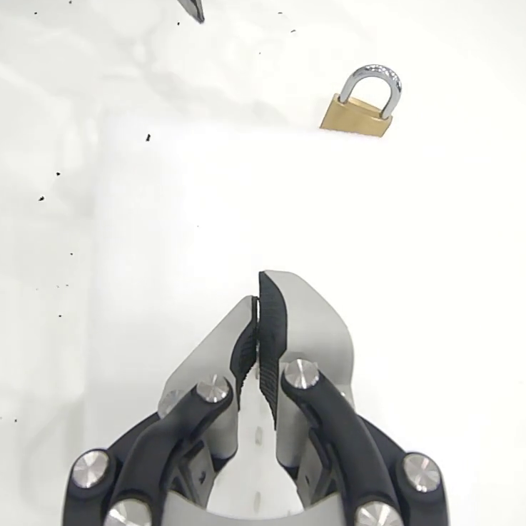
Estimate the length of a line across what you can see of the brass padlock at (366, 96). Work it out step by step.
Physical span ~ 4.5 cm
Edges: (352, 132), (379, 65)
Span in pixels = sqrt((379 - 352)**2 + (132 - 65)**2) = 72 px
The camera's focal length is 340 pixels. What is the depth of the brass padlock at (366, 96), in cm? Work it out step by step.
Depth = focal length * physical span / span in pixels = 340 * 4.5 / 72 = 21.2 cm
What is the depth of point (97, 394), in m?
0.187
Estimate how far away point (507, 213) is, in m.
0.259
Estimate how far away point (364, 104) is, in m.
0.228
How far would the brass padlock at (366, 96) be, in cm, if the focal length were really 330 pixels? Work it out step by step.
Depth = focal length * physical span / span in pixels = 330 * 4.5 / 72 = 20.6 cm
